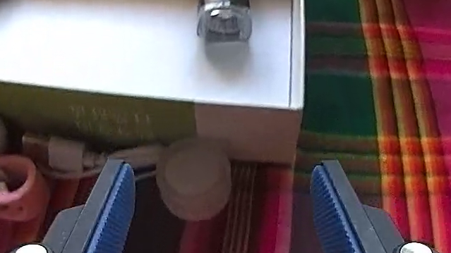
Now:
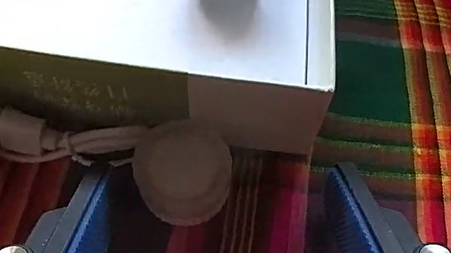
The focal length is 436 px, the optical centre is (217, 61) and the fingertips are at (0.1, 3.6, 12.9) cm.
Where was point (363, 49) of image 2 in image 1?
[337, 80]
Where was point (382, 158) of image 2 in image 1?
[353, 164]
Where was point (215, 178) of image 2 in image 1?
[218, 182]
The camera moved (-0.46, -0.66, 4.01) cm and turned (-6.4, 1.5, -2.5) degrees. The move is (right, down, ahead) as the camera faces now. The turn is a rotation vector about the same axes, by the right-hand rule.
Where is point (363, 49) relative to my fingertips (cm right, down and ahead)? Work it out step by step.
In image 1: (337, 80)
Lens distortion: small
With the camera's turn undone = (337, 80) rotated by (6.4, -1.5, 2.5) degrees = (325, 36)
Disparity in x = 325 - 363 = -38 px
Pixels from centre = 325 - 217 = 108 px
Depth = (focal length * move right - pixels from centre * move ahead) / disparity = (436 * (-0.46) - 108 * 4.01) / (-38) = (-200.56 - 433.08) / (-38) = -633.64 / (-38) = 16.7 cm
Right of the camera: about 5.8 cm
Down from the camera: about -0.5 cm
From the fingertips = (right, down, depth) - fingertips = (5.8, -0.5, 16.7) - (0.1, 3.6, 12.9) = (5.7, -4.1, 3.8) cm
If I closed now, would that point be between the fingertips? no
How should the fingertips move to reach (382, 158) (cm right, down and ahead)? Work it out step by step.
In image 1: (353, 164)
Lens distortion: large, but it mostly cancels out here
With the camera's turn undone = (353, 164) rotated by (6.4, -1.5, 2.5) degrees = (335, 119)
Disparity in x = 335 - 382 = -47 px
Pixels from centre = 335 - 217 = 118 px
Depth = (focal length * move right - pixels from centre * move ahead) / disparity = (436 * (-0.46) - 118 * 4.01) / (-47) = (-200.56 - 473.18) / (-47) = -673.74 / (-47) = 14.3 cm
Right of the camera: about 5.8 cm
Down from the camera: about 3.4 cm
From the fingertips = (right, down, depth) - fingertips = (5.8, 3.4, 14.3) - (0.1, 3.6, 12.9) = (5.7, -0.2, 1.4) cm
If I closed now, would that point be between the fingertips? no
